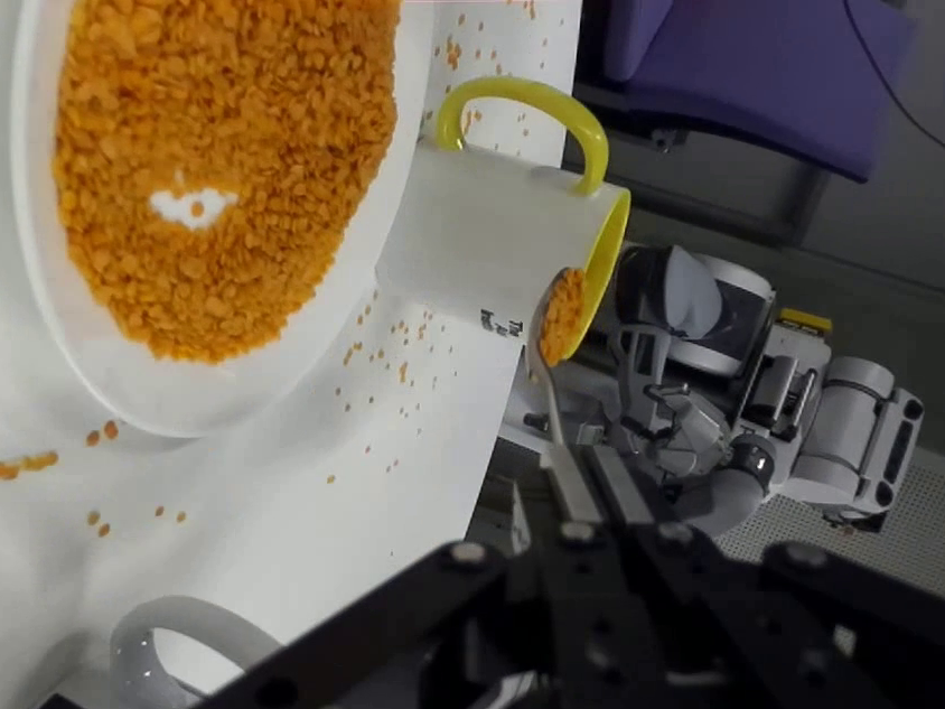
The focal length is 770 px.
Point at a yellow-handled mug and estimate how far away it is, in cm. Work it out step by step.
Position in the image: (508, 222)
Opposite edges: (475, 323), (556, 90)
Size in the image = √((556 − 475)² + (323 − 90)²) = 247 px
True size ≈ 10.3 cm
Distance = focal length × true size / size in the image = 770 × 10.3 / 247 = 32.1 cm
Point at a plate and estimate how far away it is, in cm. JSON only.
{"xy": [179, 399], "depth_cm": 22.6}
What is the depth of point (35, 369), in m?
0.187
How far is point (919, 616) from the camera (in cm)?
10.5
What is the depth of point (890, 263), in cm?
250.5
